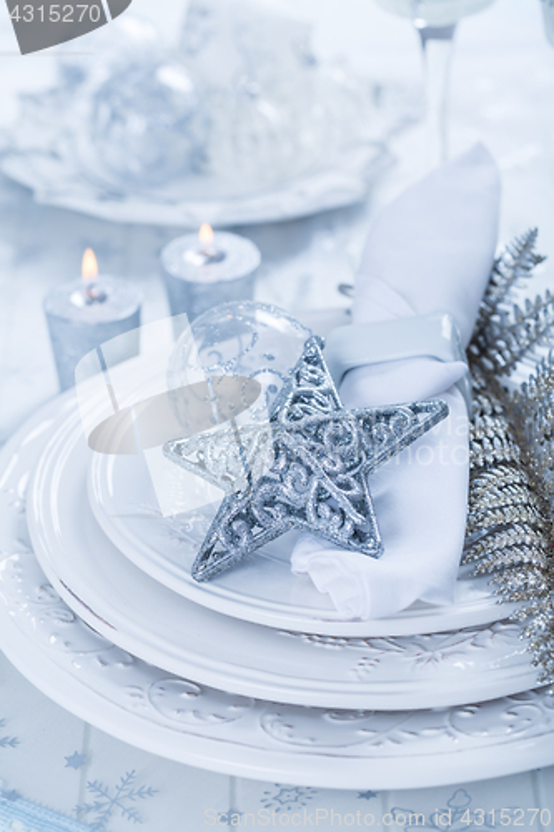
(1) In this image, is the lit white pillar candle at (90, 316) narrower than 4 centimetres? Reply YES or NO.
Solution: NO
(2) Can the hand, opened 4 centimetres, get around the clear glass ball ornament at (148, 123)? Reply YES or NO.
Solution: NO
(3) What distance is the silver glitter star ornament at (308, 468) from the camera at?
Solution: About 51.0 centimetres from the camera.
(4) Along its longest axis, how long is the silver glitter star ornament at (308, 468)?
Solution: Approximately 11.7 centimetres.
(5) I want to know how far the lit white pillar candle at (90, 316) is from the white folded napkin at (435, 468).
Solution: Looks like 24.6 centimetres.
